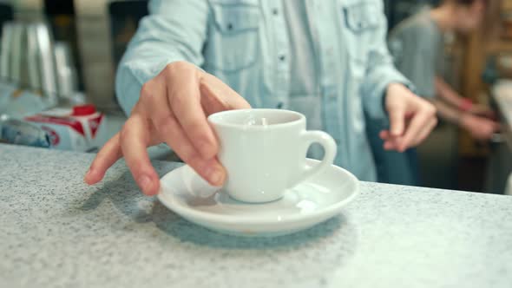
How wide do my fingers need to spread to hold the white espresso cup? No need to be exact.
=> 6 cm
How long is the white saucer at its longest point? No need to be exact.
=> 13 cm
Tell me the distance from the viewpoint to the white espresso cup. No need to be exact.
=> 47 cm
